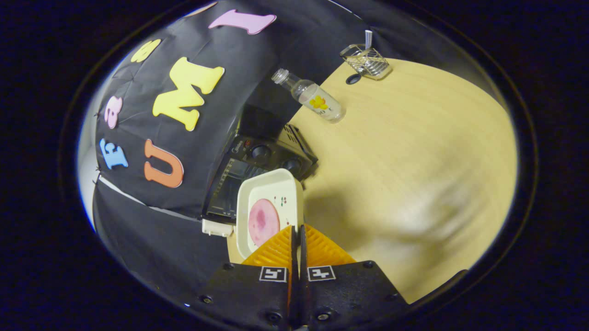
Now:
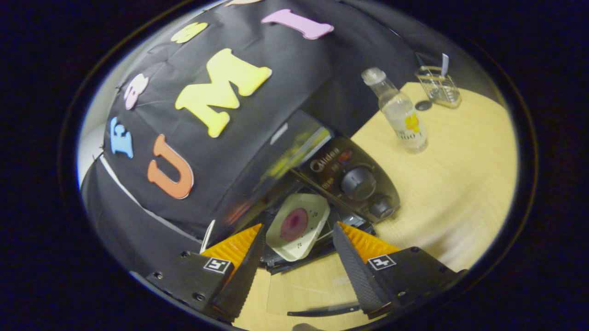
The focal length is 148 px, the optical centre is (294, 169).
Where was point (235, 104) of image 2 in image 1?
[201, 101]
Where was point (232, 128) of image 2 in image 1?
[203, 120]
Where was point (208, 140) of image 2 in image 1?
[187, 134]
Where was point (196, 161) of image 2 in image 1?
[182, 152]
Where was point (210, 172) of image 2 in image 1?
[194, 158]
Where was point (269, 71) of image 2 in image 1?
[222, 69]
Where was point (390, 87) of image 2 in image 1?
[295, 80]
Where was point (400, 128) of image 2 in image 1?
[311, 108]
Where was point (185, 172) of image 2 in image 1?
[175, 163]
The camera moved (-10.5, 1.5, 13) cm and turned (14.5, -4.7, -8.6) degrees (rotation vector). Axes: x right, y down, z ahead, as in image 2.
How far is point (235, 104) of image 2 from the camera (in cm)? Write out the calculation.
Match in image 1: (201, 101)
Lens distortion: too large to triangulate
Depth by eye: about 46.2 cm
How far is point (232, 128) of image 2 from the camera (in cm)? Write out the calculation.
Match in image 1: (203, 120)
Lens distortion: too large to triangulate
Depth by eye: about 50.1 cm
